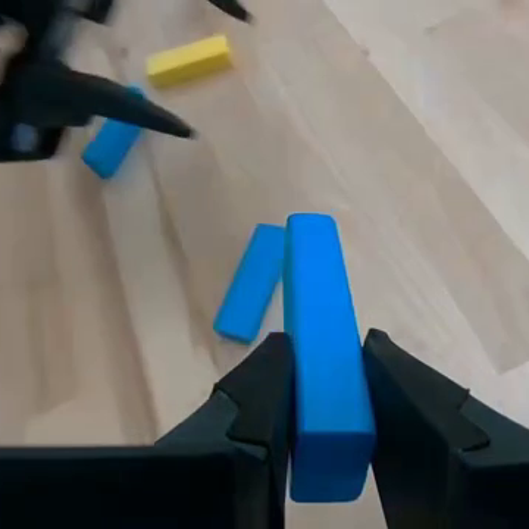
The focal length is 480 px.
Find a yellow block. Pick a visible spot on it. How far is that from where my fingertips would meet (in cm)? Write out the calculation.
Where the fingertips would meet: pixel (332, 349), depth ≈ 10.9 cm
Yellow block: pixel (187, 59), depth ≈ 40.1 cm
Forward = object depth - fingertip depth = 40.1 - 10.9 = 29.2 cm
Right of the fingertips ≈ -9.4 cm
Down from the fingertips ≈ -19.6 cm
Straight-line distance = √(forward² + right² + down²) = √(29.2² + (-9.4)² + (-19.6)²) = 36.4 cm
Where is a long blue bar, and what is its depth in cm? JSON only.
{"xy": [319, 331], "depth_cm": 10.3}
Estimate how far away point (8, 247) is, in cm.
38.1
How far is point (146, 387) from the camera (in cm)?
29.8
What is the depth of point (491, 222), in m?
0.286
